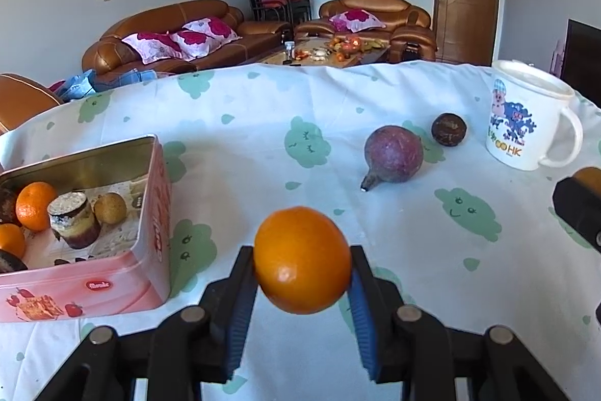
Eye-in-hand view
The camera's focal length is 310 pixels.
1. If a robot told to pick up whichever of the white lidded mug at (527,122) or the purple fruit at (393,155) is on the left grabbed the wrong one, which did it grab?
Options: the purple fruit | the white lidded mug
the white lidded mug
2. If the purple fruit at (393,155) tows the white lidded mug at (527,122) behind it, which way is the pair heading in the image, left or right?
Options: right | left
left
